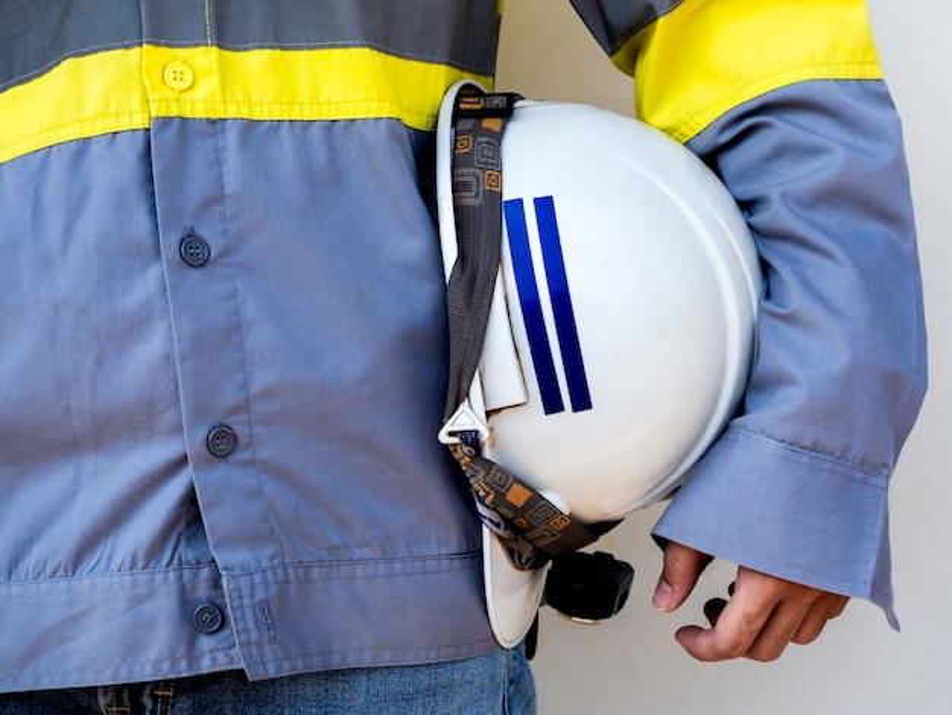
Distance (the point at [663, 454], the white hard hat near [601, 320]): 7.8cm
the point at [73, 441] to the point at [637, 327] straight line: 27.7cm
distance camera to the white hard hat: 92.1cm
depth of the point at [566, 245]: 92.3cm
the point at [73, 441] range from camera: 88.8cm
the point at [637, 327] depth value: 92.2cm
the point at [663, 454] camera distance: 94.4cm
